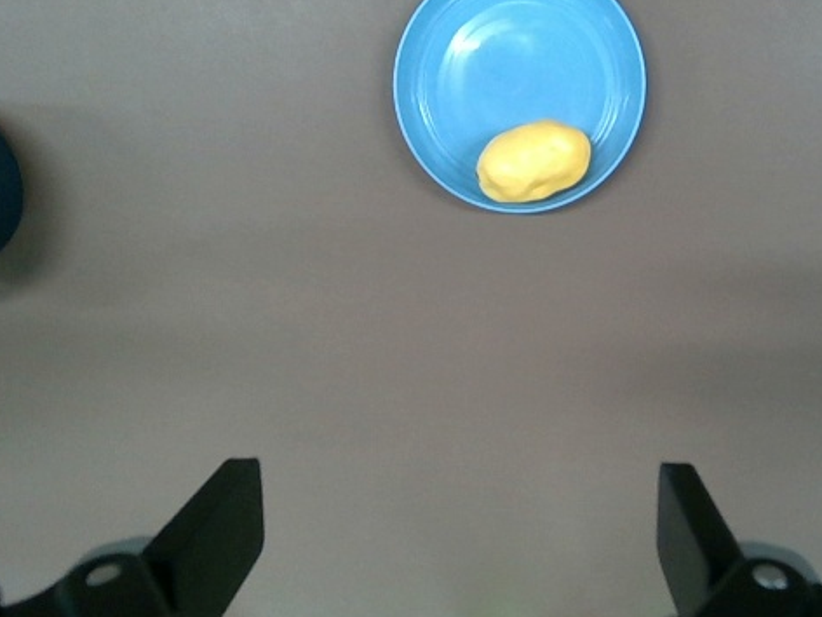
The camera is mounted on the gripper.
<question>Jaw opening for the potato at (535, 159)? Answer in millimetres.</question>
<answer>60 millimetres</answer>
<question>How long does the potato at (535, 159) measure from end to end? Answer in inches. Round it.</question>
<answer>4 inches</answer>
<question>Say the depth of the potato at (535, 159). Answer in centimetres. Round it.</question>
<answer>52 centimetres</answer>
